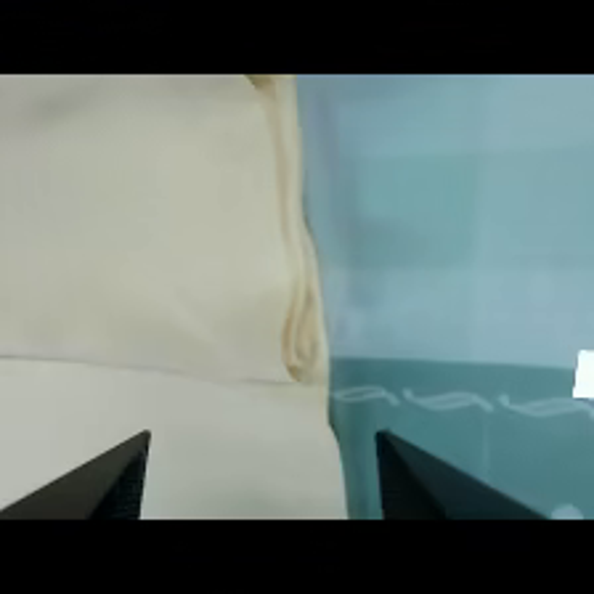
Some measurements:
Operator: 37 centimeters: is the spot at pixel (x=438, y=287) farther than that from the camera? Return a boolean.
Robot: false
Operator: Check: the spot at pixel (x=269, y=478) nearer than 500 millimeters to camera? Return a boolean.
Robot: true
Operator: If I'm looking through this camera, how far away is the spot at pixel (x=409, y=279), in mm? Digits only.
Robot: 219
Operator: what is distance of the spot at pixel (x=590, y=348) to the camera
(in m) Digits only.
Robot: 0.215
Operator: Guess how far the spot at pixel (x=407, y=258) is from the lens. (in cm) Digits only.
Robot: 21.4
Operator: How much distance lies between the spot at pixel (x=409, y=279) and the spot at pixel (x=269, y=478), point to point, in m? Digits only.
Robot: 0.146
